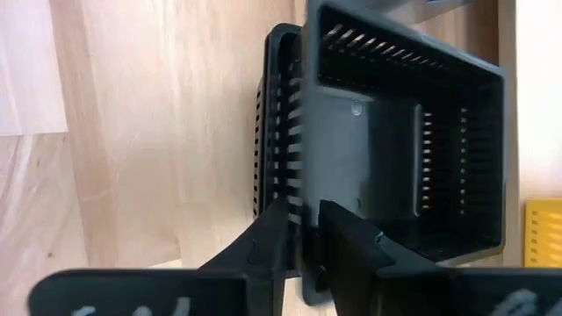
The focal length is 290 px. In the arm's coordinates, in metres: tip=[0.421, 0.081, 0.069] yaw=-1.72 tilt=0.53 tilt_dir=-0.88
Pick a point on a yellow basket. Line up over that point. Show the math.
Yellow basket: at (543, 209)
Where the gripper would land: (249, 191)
Offset right in the picture ≈ 0.209 m
Offset up in the picture ≈ -0.015 m
Picture right, in the arm's axes = (cos(yaw), sin(yaw)) = (cos(-1.72), sin(-1.72)) = (-0.149, -0.989)
Picture up, in the arm's axes = (-sin(yaw), cos(yaw)) = (0.989, -0.149)
Move = offset right * picture right + offset up * picture up = 0.209 * (-0.149, -0.989) + (-0.015) * (0.989, -0.149) = (-0.046, -0.204) m
Goal = tip + move = (0.421, 0.081) + (-0.046, -0.204) = (0.375, -0.123) m
Length of the move = sqrt((-0.046)^2 + (-0.204)^2) = 0.209 m
Lined up before moving (within 0.02 m)? 0.209 >= 0.02, so no
